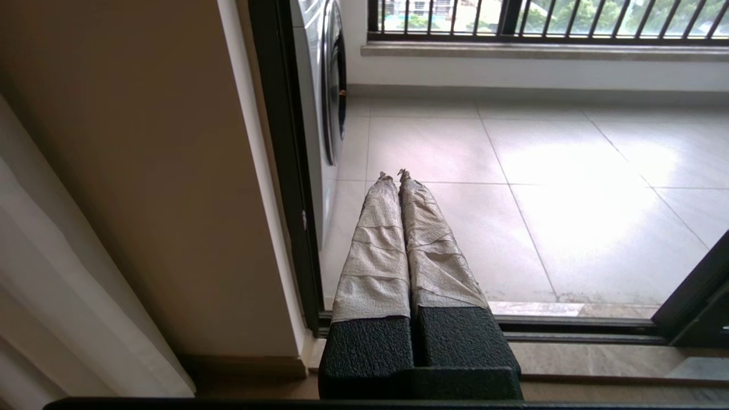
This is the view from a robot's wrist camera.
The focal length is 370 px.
camera-nearest of the surface at x=644, y=268 and the floor track @ x=569, y=331: floor track @ x=569, y=331
the surface at x=391, y=130 z-depth (cm): 170.7
the surface at x=511, y=229 depth value (cm): 128.3
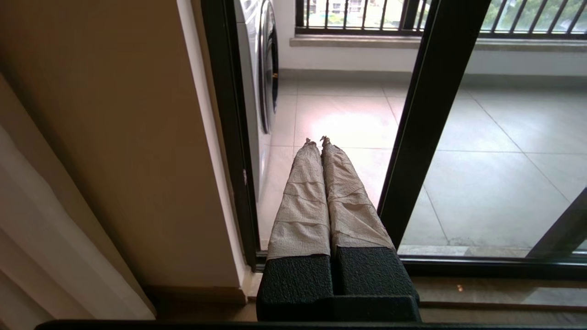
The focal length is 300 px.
camera-nearest of the floor tiles @ x=344, y=123 and the surface at x=30, y=153: surface at x=30, y=153
the surface at x=163, y=303 z-depth (cm): 88.0
the surface at x=226, y=121 depth value (cm): 55.2
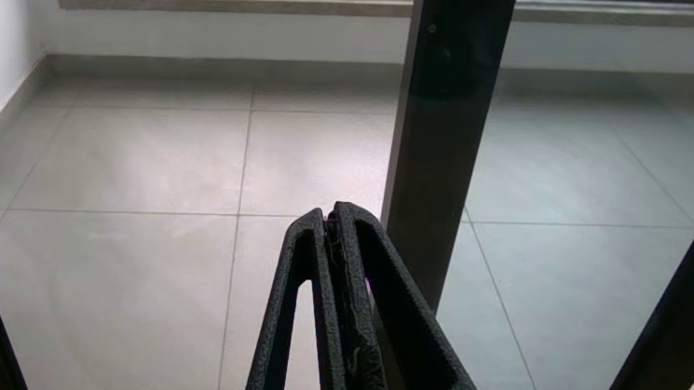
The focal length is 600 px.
camera-nearest of the surface at x=430, y=194 and the surface at x=656, y=345: surface at x=430, y=194
the surface at x=483, y=33 z-depth (cm): 56.1
the surface at x=623, y=388 depth value (cm): 84.3
